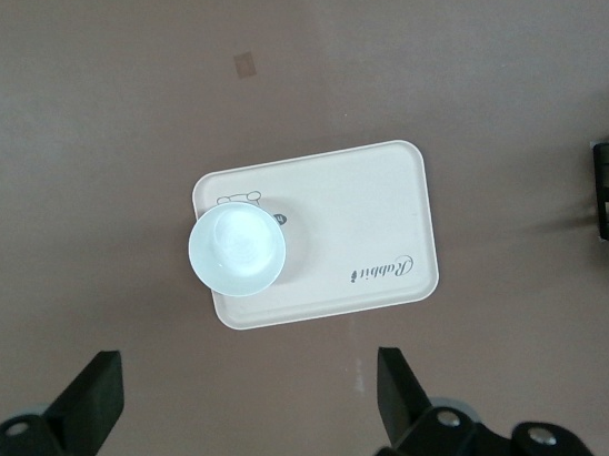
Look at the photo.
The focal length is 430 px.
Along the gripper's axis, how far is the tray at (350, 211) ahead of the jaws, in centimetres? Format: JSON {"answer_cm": 41.1}
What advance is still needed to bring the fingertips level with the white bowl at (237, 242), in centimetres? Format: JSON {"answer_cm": 40.1}
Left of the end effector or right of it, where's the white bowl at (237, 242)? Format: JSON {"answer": "left"}
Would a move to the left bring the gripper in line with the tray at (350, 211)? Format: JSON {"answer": false}
